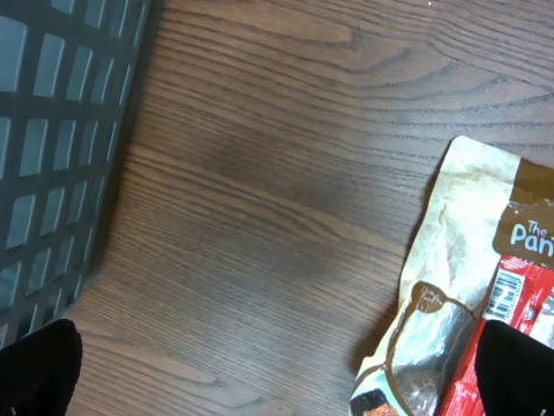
By how much should the gripper move forward to bring its tips level with the grey basket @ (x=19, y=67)? Answer: 75mm
Give the lateral move that would center the gripper on the grey basket. Answer: Left 93mm
